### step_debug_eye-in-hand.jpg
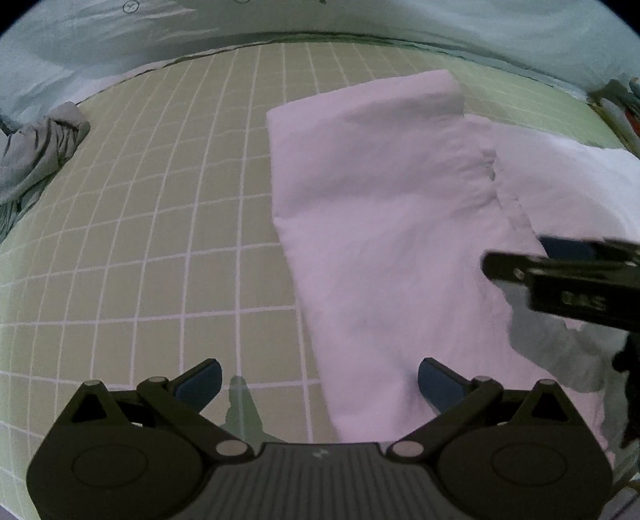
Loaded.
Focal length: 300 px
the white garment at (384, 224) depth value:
7.8 inches
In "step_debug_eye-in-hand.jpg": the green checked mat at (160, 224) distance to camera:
8.3 inches
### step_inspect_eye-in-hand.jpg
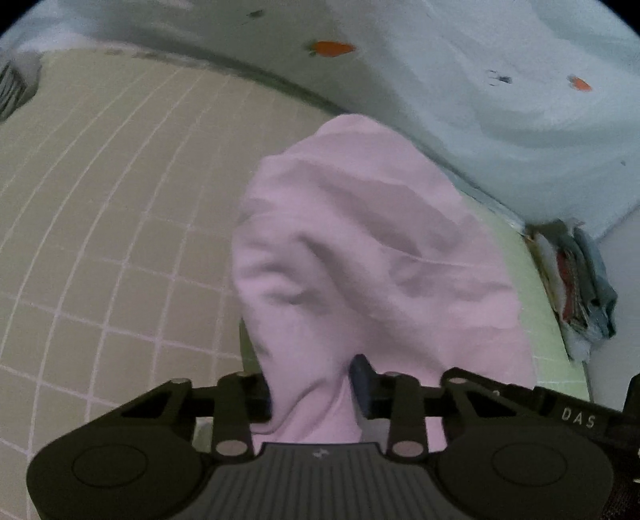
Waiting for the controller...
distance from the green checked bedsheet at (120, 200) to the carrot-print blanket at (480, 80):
18.9 inches
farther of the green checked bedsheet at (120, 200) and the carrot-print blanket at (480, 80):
The carrot-print blanket
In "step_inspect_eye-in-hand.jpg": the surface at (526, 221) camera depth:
22.6 inches
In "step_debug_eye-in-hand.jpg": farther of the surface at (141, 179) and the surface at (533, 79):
The surface at (533, 79)
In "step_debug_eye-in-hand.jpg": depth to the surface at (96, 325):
6.9 inches
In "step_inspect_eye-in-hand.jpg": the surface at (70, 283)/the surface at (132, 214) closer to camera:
The surface at (70, 283)
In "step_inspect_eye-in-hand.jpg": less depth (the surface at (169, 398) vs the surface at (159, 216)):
The surface at (169, 398)
